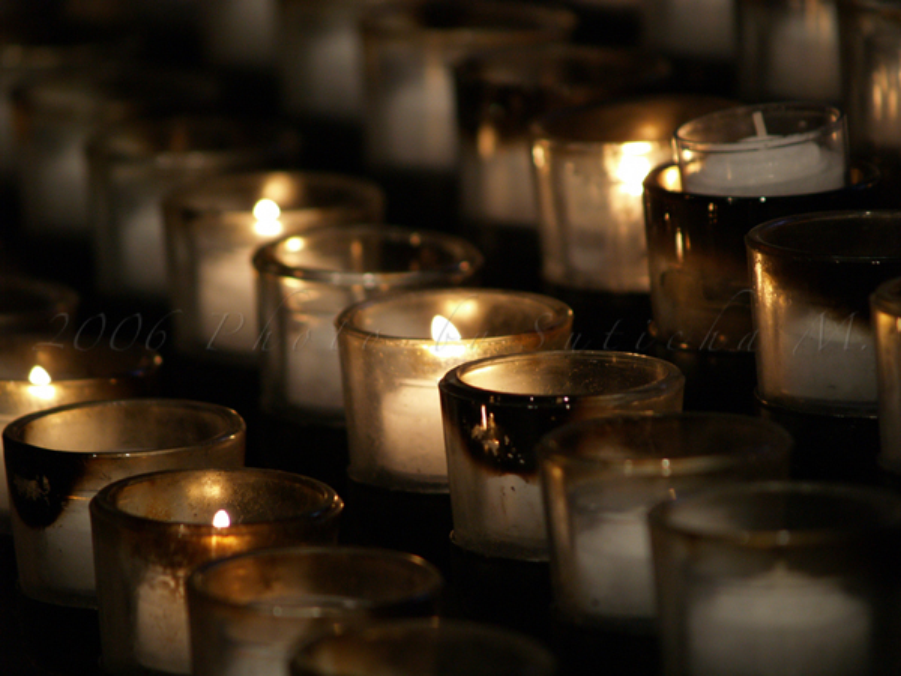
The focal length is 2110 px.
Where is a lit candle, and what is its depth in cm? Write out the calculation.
Pixel: (416, 364)
Edge pixels: (350, 445), (515, 292)
Apparent span = sqrt((515 - 350)^2 + (445 - 292)^2) = 225 px
True span: about 7.0 cm
Distance from the camera = focal length * true span / apparent span = 2110 * 7.0 / 225 = 65.6 cm
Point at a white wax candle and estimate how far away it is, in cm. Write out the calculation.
Pixel: (768, 170)
Edge pixels: (682, 176), (844, 164)
Apparent span = sqrt((844 - 682)^2 + (176 - 164)^2) = 162 px
True span: about 4.9 cm
Distance from the camera = focal length * true span / apparent span = 2110 * 4.9 / 162 = 63.8 cm
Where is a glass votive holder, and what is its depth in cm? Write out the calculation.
Pixel: (623, 496)
Edge pixels: (551, 580), (741, 415)
Apparent span = sqrt((741 - 551)^2 + (580 - 415)^2) = 252 px
True span: about 6.3 cm
Distance from the camera = focal length * true span / apparent span = 2110 * 6.3 / 252 = 52.8 cm
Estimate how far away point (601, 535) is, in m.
0.532
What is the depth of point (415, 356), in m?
0.642
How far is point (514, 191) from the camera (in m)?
0.835
